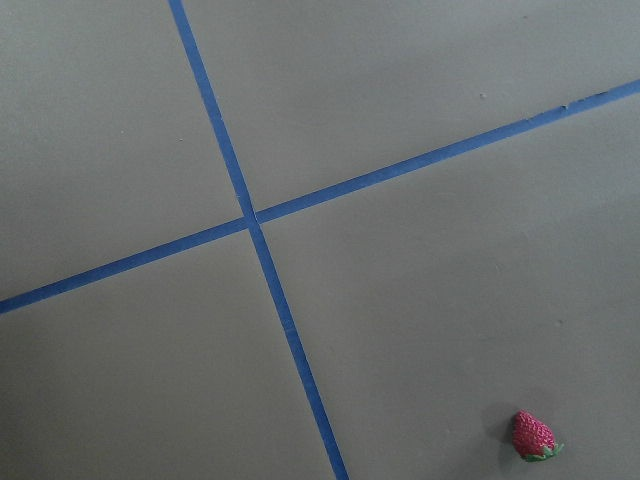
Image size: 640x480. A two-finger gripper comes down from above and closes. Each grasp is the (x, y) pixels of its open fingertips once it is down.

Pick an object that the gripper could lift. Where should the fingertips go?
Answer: [[503, 459], [548, 410]]

